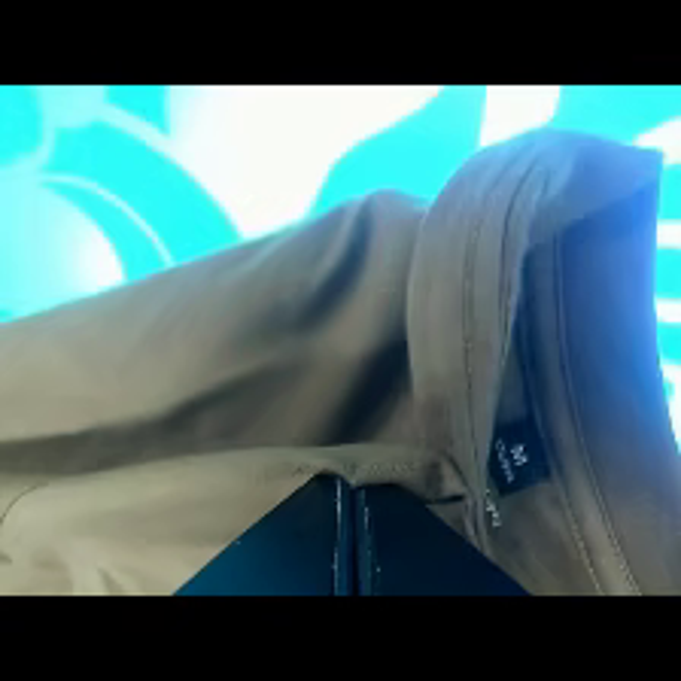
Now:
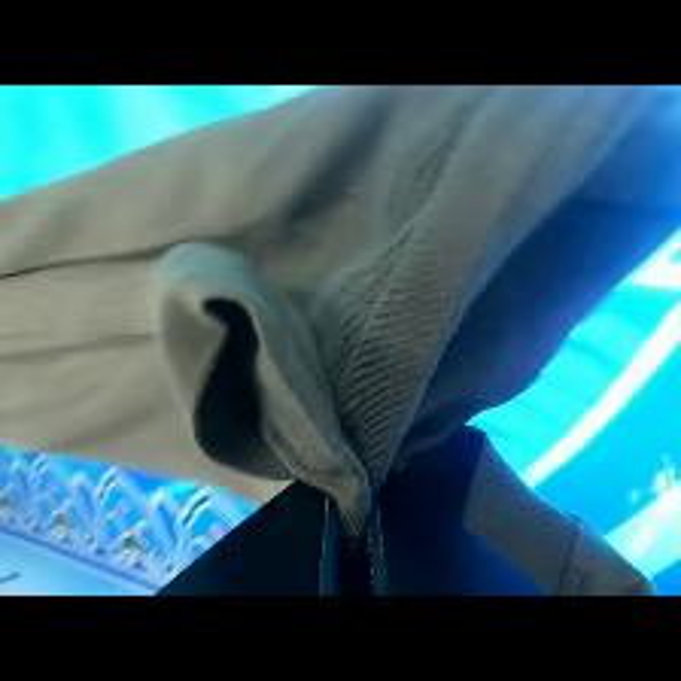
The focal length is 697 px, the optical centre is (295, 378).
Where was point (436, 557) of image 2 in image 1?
on the gripper
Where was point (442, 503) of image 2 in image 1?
on the gripper
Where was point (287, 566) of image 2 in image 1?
on the gripper
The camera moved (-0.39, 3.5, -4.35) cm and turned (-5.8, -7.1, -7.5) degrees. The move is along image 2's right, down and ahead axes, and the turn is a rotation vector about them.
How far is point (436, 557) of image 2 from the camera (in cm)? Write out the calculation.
Match in image 1: it moves with the camera, so can't triangulate
Depth ≈ 11.2 cm
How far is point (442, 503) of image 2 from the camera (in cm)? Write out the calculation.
Match in image 1: it moves with the camera, so can't triangulate
Depth ≈ 13.2 cm
